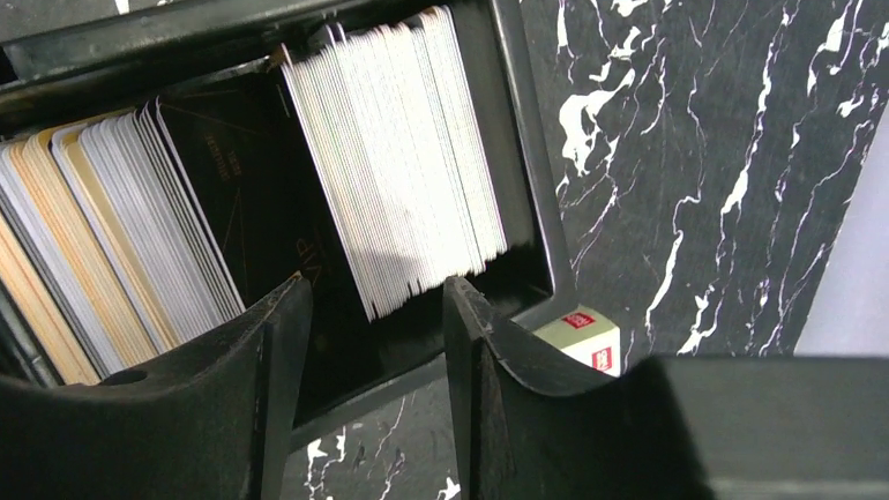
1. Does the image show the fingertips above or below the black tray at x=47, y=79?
Below.
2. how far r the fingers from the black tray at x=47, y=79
94 mm.
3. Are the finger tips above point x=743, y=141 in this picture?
No.
